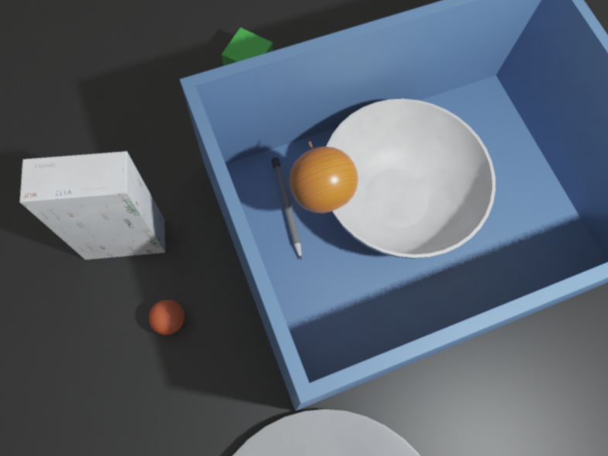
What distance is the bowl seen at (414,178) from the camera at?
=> 0.660 m
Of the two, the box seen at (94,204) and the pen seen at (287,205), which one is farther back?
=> the pen
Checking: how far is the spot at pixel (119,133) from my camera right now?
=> 0.673 m
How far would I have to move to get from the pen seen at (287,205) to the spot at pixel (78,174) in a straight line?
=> 0.238 m
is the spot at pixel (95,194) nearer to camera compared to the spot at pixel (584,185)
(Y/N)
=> Y
